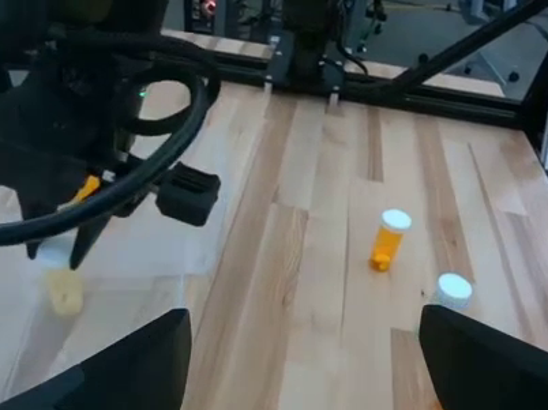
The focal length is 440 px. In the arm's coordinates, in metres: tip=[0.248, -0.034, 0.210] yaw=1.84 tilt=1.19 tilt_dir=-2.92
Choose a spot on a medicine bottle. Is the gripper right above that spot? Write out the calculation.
Medicine bottle: at (64, 289)
Where the gripper would land: below the image
Offset right in the image ≈ -0.161 m
Offset up in the image ≈ 0.198 m
Image right, in the arm's axes = (cos(yaw), sin(yaw)) = (cos(1.84), sin(1.84)) = (-0.266, 0.964)
Image up, in the arm's axes = (-sin(yaw), cos(yaw)) = (-0.964, -0.266)
Move = offset right × image right + offset up × image up = -0.161 × (-0.266, 0.964) + 0.198 × (-0.964, -0.266) = (-0.148, -0.208) m
New position = tip + move = (0.248, -0.034) + (-0.148, -0.208) = (0.100, -0.242) m
Length of the move = √((-0.148)² + (-0.208)²) = 0.255 m
Lined up (within 0.02 m)? 0.255 ≥ 0.02, so no
